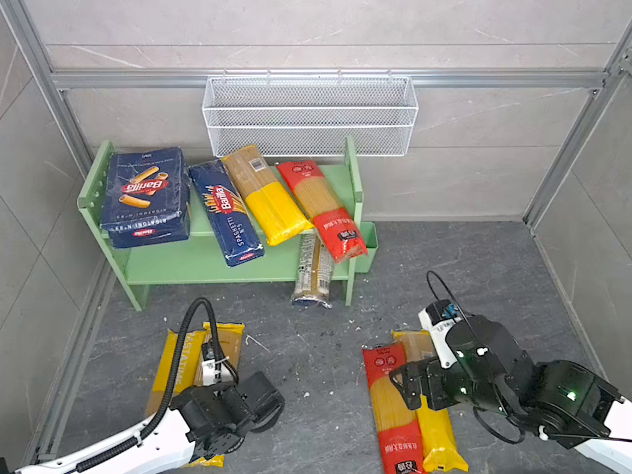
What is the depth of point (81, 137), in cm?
103.8
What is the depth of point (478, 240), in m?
1.188
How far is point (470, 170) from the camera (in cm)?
113.8
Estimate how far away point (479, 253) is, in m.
1.161
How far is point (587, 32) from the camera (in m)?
0.875
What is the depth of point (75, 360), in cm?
98.7
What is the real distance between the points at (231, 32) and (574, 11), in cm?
67.0
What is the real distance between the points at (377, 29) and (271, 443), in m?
0.842
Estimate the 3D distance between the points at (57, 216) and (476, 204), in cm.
107.7
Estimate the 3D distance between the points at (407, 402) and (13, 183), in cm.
79.8
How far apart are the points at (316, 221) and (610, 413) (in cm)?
51.5
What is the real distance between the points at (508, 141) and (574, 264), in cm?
35.5
